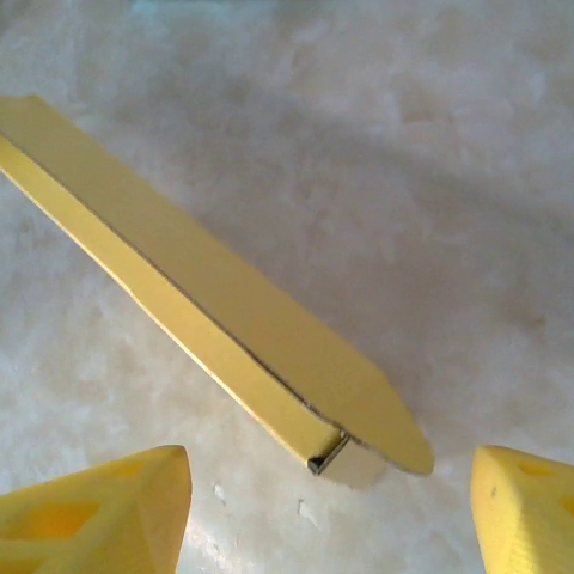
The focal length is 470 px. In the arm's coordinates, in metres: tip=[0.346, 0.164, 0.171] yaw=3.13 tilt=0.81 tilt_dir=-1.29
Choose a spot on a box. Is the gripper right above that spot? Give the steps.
Box: pixel (184, 286)
Going straight down, the gripper lands at: (420, 454)
Error right in the picture ≈ -0.047 m
Error up in the picture ≈ 0.048 m
Picture right, in the arm's axes = (cos(yaw), sin(yaw)) = (cos(3.13), sin(3.13)) = (-1.000, 0.012)
Picture up, in the arm's axes = (-sin(yaw), cos(yaw)) = (-0.012, -1.000)
Move = error right · picture right + error up · picture up = -0.047 · (-1.000, 0.012) + 0.048 · (-0.012, -1.000) = (0.046, -0.049) m
Goal = tip + move = (0.346, 0.164) + (0.046, -0.049) = (0.392, 0.115) m
Length of the move = √(0.046² + (-0.049)²) = 0.067 m
Lined up (within 0.02 m)? 0.067 ≥ 0.02, so no
